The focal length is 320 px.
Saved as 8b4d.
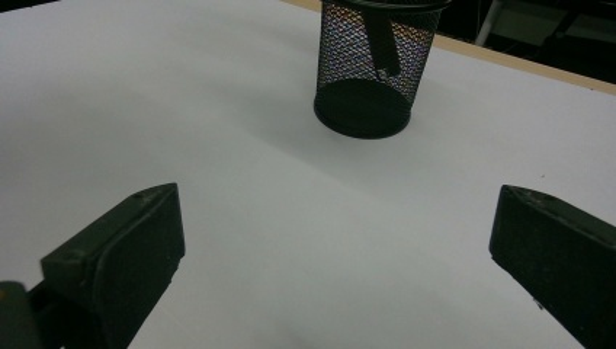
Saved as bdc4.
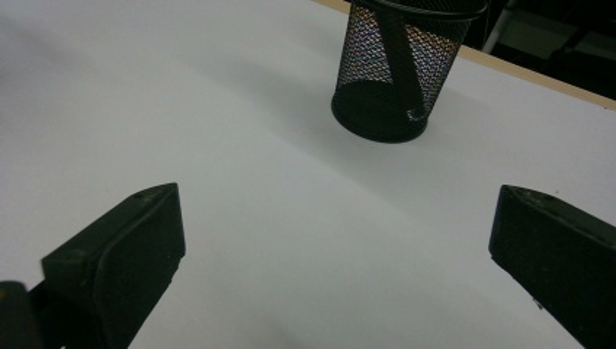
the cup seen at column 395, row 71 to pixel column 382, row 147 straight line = 0.061 meters
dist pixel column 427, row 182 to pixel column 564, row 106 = 0.208 meters
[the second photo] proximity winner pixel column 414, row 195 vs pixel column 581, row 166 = Pixel column 414, row 195
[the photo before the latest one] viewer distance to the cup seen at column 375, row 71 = 0.211 meters
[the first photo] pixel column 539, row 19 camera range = 1.282 meters
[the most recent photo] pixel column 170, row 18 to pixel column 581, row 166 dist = 0.434 meters
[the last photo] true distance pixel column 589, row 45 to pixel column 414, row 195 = 1.536 meters
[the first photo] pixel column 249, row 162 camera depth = 0.227 meters
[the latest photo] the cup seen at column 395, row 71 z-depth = 0.208 meters
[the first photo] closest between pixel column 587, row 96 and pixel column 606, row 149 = Pixel column 606, row 149
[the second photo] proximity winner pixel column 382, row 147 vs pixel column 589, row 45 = Pixel column 382, row 147
